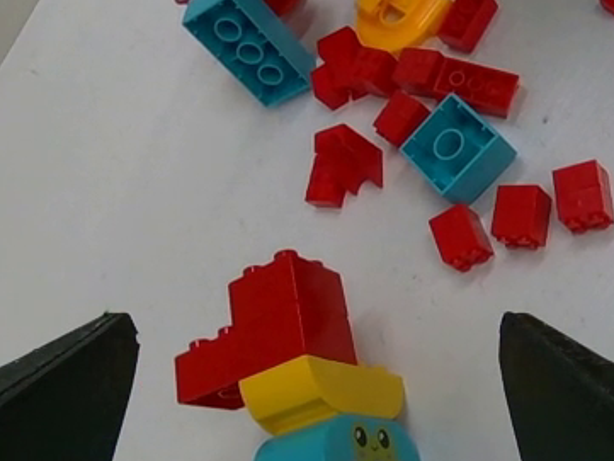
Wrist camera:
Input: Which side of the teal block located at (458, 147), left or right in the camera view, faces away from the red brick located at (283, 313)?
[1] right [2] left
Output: [1]
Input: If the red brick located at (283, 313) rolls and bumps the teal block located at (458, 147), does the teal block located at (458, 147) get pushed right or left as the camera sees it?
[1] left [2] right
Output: [2]
